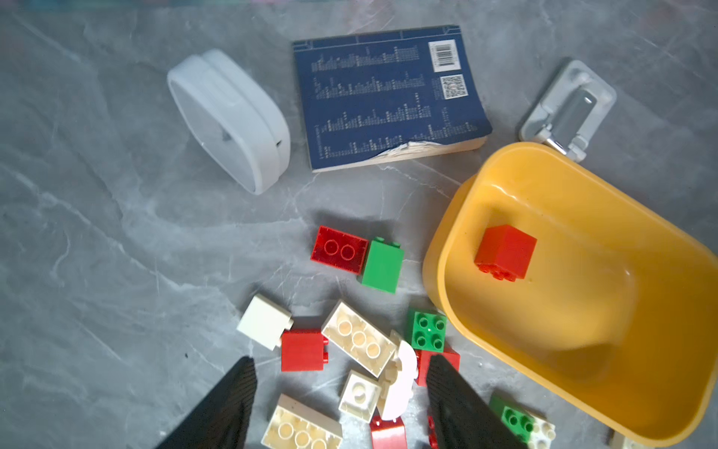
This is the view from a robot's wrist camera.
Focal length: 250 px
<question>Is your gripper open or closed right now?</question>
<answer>It is open.</answer>
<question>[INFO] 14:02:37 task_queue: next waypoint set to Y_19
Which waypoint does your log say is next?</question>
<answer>The next waypoint is Y_19.</answer>
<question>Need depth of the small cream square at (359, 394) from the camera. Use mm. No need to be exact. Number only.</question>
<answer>241</answer>
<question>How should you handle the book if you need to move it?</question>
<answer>Grip it firmly across its closed pages and spine so it doesn't flop open, and avoid catching the torn edge of its cover.</answer>
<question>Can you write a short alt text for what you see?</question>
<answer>Red, green and cream toy bricks lie scattered on a grey marbled surface beside a yellow bin and a dark blue book.</answer>
